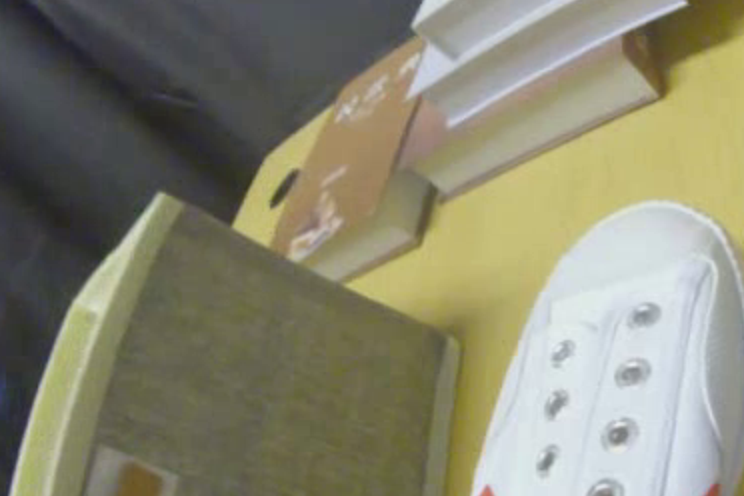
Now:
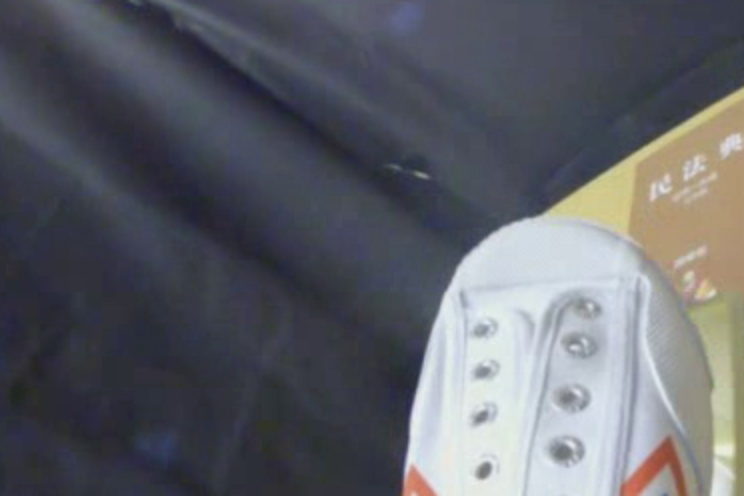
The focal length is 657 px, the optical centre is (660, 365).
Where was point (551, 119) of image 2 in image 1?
[301, 46]
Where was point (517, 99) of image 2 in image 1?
[271, 27]
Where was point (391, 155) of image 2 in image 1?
[158, 84]
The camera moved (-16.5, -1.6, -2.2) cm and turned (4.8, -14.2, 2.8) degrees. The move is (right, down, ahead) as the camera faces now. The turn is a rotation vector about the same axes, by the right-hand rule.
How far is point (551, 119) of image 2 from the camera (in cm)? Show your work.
Match in image 1: (301, 46)
Lens distortion: too large to triangulate
Depth ≈ 85.3 cm
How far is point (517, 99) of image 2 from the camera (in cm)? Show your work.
Match in image 1: (271, 27)
Lens distortion: too large to triangulate
Depth ≈ 82.3 cm
